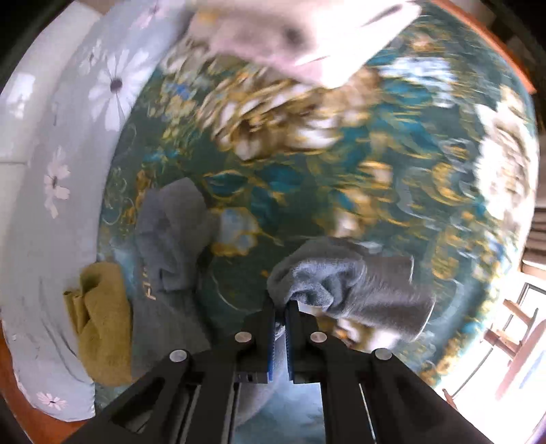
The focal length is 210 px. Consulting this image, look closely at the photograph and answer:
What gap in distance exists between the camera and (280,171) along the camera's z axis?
0.249 metres

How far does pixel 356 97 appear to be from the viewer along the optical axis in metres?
0.222

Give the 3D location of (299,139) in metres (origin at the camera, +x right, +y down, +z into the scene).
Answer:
(0.028, -0.120, 0.241)

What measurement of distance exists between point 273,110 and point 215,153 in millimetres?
97

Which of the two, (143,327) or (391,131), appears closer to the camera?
(391,131)

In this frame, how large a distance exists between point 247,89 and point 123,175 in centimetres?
25.6

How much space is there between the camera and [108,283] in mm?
295

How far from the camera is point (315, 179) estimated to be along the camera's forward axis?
243 millimetres

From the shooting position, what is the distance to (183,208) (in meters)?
0.248

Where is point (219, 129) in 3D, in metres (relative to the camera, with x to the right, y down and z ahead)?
(-0.079, -0.146, 0.255)

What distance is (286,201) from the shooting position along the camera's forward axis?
25.1 cm

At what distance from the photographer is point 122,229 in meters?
0.300

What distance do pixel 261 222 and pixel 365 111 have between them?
203mm

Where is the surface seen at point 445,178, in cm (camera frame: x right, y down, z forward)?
(23.3, -7.9, 21.1)

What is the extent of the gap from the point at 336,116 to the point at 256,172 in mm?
128

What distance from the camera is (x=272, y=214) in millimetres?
255

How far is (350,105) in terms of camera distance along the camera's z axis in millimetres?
225

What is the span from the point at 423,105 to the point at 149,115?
0.441 m

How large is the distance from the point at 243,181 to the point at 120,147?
0.269 meters
